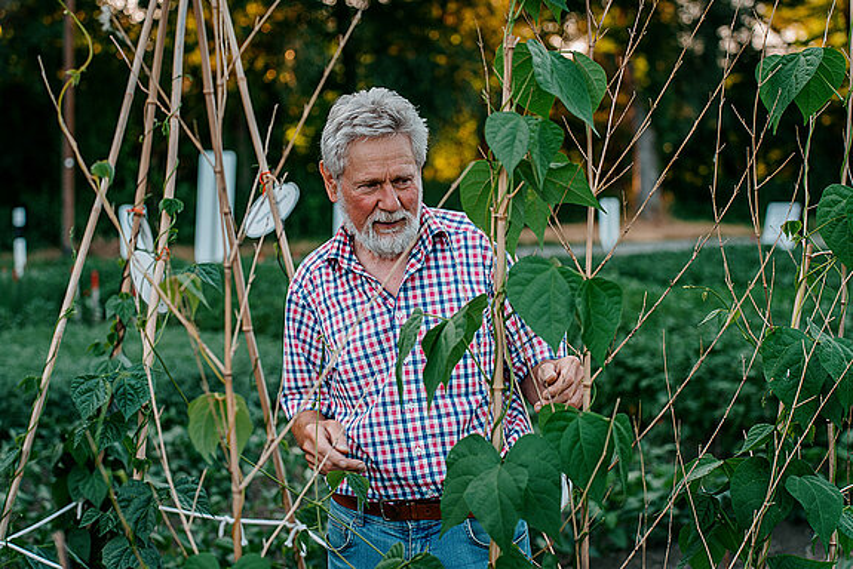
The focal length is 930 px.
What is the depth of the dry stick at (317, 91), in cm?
135.4
